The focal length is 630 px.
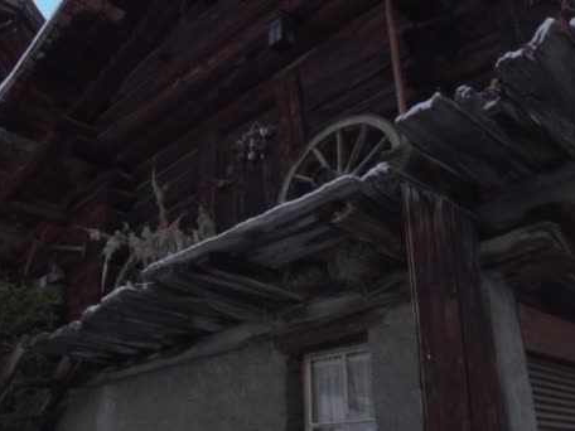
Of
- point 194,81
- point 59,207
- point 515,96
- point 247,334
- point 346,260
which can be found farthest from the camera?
point 59,207

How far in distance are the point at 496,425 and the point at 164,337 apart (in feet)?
11.6

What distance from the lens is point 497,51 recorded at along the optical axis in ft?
16.1

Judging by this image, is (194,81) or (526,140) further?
(194,81)

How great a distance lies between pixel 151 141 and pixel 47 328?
281cm

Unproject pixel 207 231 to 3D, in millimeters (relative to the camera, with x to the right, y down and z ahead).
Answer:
(-813, 160, 6360)

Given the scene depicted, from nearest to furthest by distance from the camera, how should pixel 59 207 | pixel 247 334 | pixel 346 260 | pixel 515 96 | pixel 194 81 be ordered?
pixel 515 96 < pixel 346 260 < pixel 247 334 < pixel 194 81 < pixel 59 207

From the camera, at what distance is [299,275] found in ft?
14.7

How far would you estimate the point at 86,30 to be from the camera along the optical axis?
788cm

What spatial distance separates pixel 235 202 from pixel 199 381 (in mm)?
1923

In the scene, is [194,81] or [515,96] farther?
[194,81]

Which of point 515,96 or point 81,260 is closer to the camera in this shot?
point 515,96

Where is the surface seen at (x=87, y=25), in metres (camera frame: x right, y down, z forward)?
(-2.51, -2.39, 7.82)

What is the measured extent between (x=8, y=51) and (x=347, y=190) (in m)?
16.6

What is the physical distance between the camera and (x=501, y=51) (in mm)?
4865

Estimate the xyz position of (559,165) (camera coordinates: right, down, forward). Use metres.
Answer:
(1.40, -0.26, 3.33)

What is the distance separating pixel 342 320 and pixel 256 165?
2.45m

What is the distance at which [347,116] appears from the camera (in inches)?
217

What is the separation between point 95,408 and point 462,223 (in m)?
4.96

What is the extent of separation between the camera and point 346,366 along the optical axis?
4.63m

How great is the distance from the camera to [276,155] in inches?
247

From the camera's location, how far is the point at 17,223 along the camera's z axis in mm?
9436

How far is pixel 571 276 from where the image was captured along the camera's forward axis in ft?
13.8
